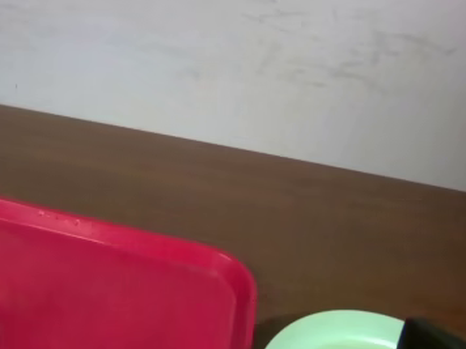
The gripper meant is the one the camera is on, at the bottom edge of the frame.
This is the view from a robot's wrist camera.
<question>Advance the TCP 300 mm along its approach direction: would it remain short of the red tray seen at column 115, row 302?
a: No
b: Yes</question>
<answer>a</answer>
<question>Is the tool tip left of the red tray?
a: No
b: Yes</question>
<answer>a</answer>
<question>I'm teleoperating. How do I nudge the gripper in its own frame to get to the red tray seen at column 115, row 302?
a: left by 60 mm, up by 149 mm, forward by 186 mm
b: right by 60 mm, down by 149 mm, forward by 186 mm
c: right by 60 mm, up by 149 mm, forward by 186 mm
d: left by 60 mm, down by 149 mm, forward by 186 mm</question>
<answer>d</answer>
